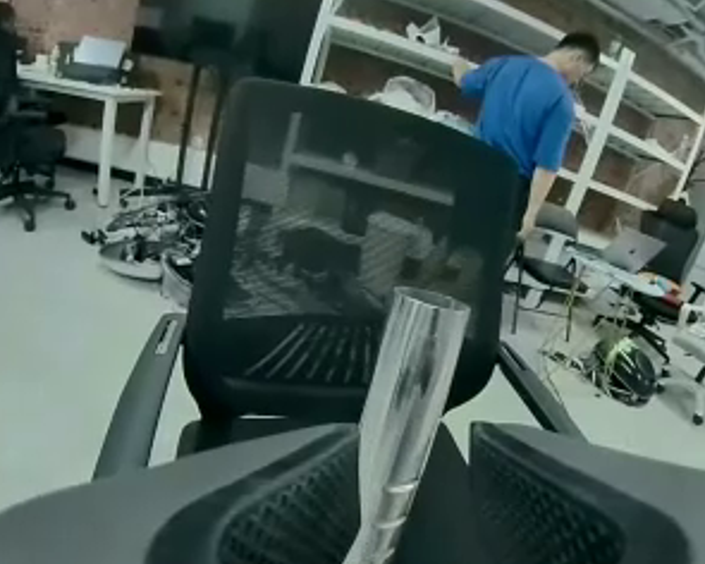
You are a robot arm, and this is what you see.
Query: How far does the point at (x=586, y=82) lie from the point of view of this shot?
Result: 2.44 m
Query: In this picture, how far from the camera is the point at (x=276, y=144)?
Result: 0.49 m
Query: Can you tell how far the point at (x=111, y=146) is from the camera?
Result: 2.16 m
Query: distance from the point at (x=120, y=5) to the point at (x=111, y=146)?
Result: 1.30 m
